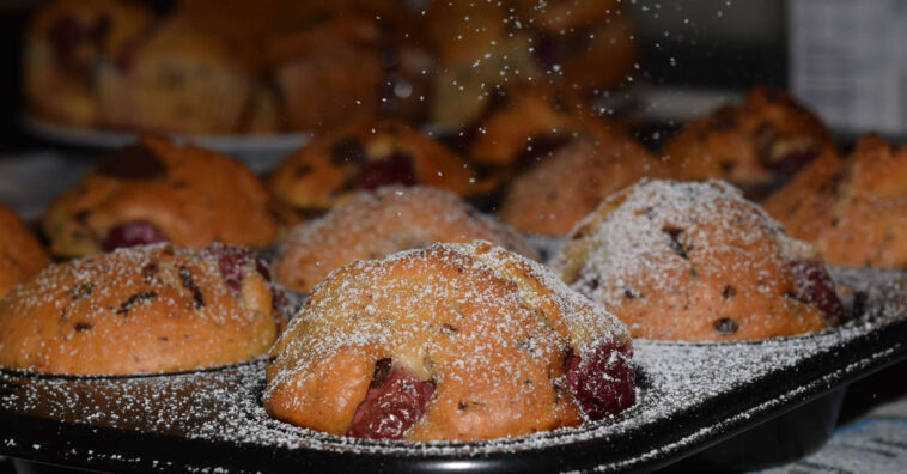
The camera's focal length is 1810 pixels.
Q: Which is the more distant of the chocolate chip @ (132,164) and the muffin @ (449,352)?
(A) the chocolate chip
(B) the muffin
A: (A) the chocolate chip
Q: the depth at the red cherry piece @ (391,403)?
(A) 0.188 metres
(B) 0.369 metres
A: (B) 0.369 metres
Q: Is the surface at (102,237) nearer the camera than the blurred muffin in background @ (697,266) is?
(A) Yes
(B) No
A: (B) No
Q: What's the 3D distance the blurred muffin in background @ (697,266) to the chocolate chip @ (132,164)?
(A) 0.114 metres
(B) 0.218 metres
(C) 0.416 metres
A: (B) 0.218 metres
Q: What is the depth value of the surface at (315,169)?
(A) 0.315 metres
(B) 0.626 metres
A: (B) 0.626 metres
